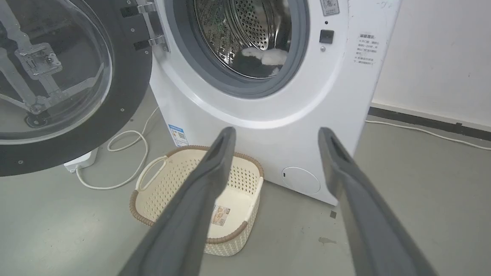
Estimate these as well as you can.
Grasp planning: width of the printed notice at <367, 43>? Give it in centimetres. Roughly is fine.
3 centimetres
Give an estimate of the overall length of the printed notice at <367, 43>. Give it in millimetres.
47 millimetres
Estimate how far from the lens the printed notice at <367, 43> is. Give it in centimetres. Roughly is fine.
32 centimetres
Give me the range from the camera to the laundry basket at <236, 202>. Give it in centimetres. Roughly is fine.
63 centimetres
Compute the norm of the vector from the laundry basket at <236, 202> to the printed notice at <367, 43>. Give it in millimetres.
546 millimetres
